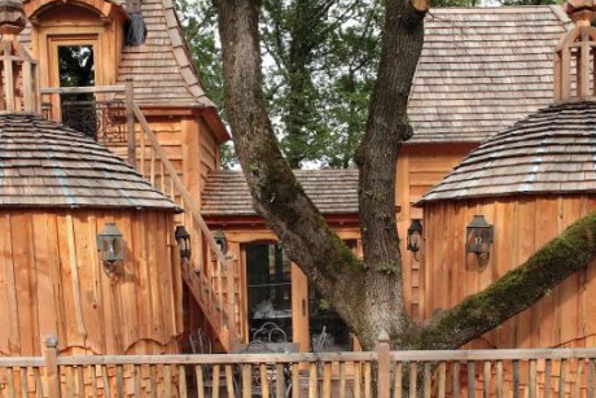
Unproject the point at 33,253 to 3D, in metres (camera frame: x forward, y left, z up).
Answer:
(5.81, 2.84, -0.58)

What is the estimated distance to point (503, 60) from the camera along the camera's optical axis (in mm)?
13029

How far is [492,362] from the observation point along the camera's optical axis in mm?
5649

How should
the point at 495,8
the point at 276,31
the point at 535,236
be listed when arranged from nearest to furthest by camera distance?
the point at 535,236 < the point at 495,8 < the point at 276,31

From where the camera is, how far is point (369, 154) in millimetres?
5968

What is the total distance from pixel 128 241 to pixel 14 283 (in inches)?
51.5

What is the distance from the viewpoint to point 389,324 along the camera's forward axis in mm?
5774

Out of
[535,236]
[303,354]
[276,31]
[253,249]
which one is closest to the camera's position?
[303,354]

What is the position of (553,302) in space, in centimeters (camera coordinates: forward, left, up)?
(634, -266, -110)

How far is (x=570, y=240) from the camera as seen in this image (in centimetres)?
574

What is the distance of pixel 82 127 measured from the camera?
10415 millimetres

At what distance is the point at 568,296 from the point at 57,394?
205 inches

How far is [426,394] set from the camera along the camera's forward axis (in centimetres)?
517

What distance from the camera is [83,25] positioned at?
10352 mm

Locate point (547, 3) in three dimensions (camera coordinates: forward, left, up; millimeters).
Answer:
(21407, -8666, 6893)

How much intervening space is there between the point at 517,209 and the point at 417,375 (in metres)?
2.22

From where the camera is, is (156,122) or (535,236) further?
(156,122)

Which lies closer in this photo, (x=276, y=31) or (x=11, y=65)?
(x=11, y=65)

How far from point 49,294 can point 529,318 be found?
202 inches

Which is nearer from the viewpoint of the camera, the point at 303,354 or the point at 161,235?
the point at 303,354

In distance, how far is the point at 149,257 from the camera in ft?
22.0

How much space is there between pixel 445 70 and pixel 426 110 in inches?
53.4

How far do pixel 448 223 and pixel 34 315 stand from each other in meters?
4.89
